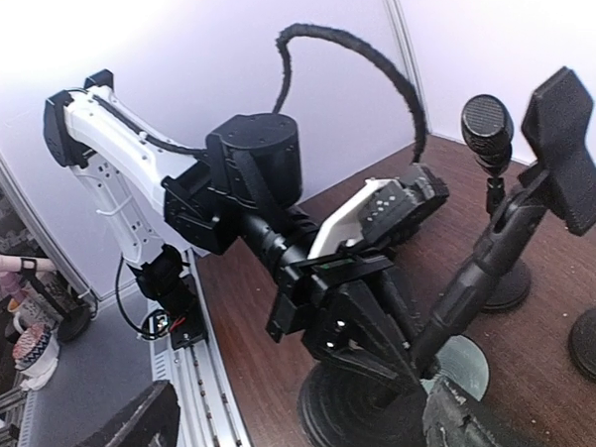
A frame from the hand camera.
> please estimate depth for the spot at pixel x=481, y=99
211 mm.
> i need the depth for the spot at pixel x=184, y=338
528 mm.
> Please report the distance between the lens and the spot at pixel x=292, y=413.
373 mm.
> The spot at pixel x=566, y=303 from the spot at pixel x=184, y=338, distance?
586 mm.
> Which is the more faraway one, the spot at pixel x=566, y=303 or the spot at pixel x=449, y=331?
The spot at pixel x=566, y=303.
